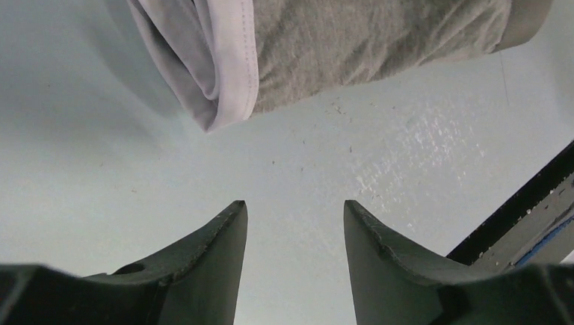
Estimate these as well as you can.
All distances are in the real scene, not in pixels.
| direct distance point (495,204)–point (451,175) | 7.6 cm. |
| point (63,121) depth (from camera) | 14.7 cm. |
| depth to point (451,175) | 25.4 cm. |
| farther from viewpoint point (313,191) vs point (495,204) | Point (495,204). |
